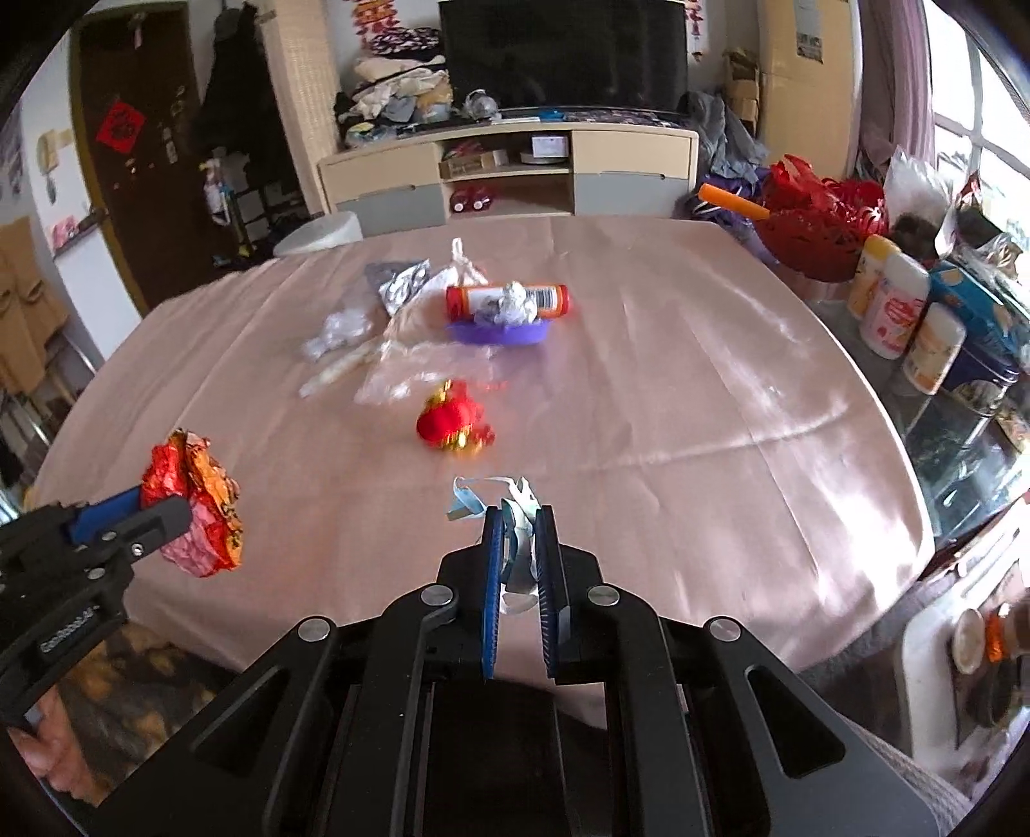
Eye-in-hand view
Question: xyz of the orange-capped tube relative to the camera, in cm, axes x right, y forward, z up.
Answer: (2.8, 30.4, 9.8)

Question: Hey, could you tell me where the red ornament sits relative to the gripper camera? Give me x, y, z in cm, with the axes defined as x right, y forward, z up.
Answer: (-3.5, 21.8, 0.2)

